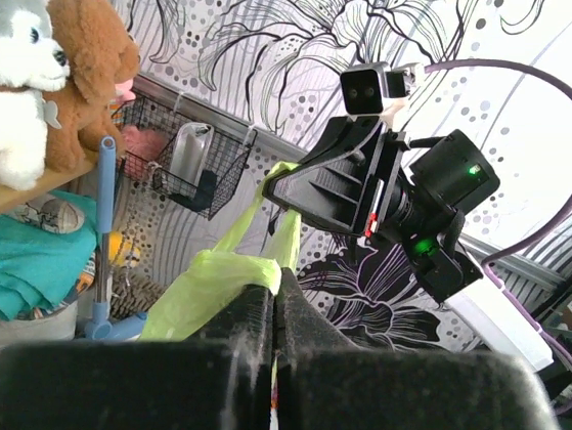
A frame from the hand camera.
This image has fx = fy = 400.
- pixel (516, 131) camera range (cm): 70.3
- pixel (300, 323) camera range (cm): 8.9
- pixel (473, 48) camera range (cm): 67.3
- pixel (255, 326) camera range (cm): 8.6
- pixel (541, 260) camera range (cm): 77.2
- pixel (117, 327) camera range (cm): 73.2
